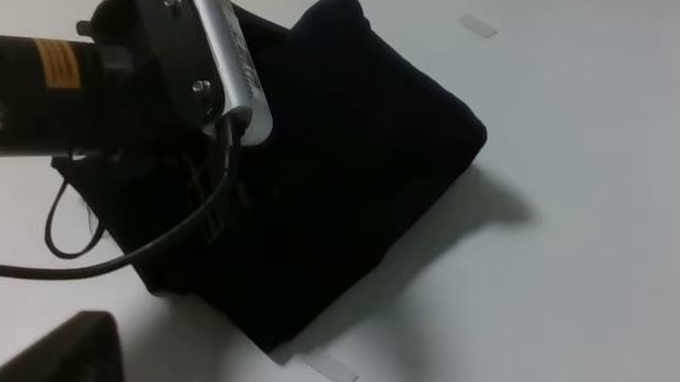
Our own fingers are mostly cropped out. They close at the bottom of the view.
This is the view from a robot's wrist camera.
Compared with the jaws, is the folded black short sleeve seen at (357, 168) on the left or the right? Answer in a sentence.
To reach the folded black short sleeve seen at (357, 168), the hand has to go left.
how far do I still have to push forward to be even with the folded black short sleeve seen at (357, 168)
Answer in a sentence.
The along-axis distance from the fingertips to the folded black short sleeve seen at (357, 168) works out to 29.5 centimeters.
